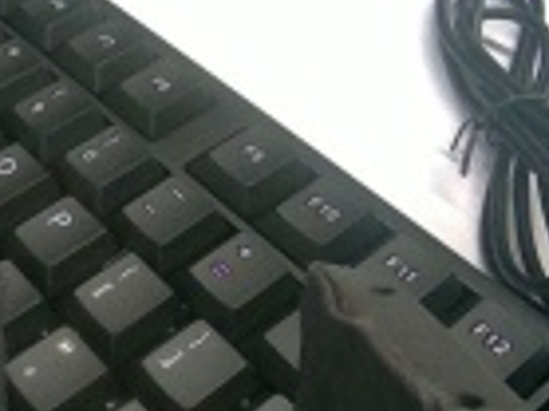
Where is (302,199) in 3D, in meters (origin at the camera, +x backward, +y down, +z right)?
(-0.170, -0.001, 0.004)

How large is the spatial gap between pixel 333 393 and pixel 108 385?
5.8cm

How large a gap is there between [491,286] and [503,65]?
0.093 metres

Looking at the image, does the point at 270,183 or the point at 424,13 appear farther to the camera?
the point at 424,13

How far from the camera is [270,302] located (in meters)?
0.156

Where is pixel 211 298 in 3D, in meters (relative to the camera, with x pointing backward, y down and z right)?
(-0.153, 0.016, -0.011)

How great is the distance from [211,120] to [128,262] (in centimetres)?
4.5

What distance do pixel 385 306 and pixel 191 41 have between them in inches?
6.19

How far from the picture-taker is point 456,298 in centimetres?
16.2

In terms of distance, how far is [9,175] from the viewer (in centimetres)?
16.6

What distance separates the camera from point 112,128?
0.583 ft

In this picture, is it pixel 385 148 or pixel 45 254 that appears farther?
pixel 385 148

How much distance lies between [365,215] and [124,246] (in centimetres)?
4.5

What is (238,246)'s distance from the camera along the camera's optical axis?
161 mm

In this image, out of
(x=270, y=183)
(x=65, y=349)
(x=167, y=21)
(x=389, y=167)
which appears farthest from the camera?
(x=167, y=21)

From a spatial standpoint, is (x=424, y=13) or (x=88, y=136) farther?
(x=424, y=13)

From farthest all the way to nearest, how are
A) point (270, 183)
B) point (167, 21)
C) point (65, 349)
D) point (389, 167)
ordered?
point (167, 21) > point (389, 167) > point (270, 183) > point (65, 349)

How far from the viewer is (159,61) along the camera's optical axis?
0.197m

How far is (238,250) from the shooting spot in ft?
0.524

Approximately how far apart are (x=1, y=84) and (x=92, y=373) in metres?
0.077

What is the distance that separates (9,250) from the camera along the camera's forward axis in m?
0.160

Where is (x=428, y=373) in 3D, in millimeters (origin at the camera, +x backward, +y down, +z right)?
(-80, 15, 13)

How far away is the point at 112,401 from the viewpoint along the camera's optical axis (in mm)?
140
